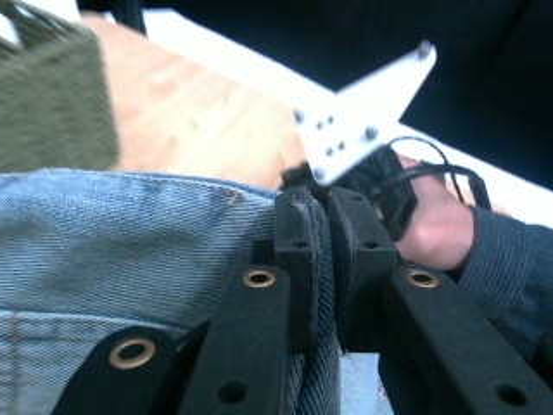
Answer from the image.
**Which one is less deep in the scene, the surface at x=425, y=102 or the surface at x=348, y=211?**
the surface at x=348, y=211

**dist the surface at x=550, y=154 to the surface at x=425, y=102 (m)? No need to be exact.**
0.39 m

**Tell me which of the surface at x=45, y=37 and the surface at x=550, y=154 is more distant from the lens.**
the surface at x=550, y=154

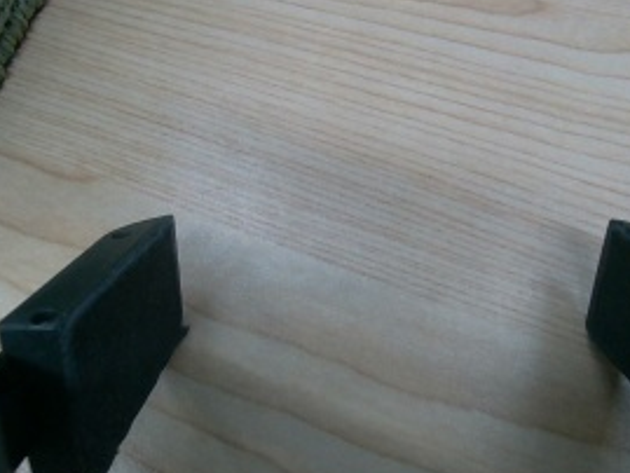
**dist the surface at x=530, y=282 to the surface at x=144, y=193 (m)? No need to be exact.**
0.09 m

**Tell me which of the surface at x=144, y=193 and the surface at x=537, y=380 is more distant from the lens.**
the surface at x=144, y=193

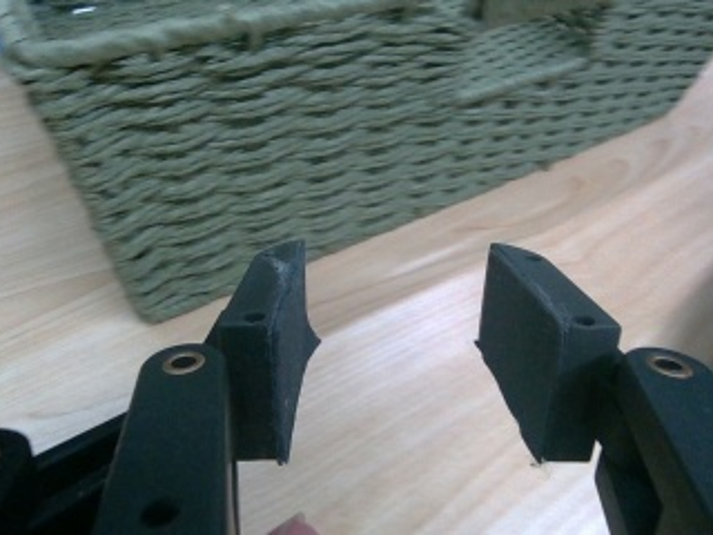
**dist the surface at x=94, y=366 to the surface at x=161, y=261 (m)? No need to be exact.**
0.05 m

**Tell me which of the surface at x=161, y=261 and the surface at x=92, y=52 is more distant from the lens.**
the surface at x=161, y=261

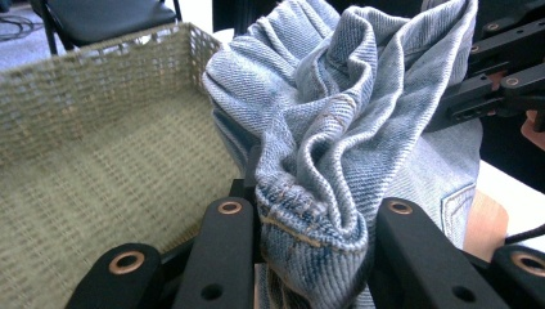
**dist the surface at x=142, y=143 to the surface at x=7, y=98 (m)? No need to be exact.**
0.14 m

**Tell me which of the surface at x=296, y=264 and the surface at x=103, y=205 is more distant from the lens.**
the surface at x=103, y=205

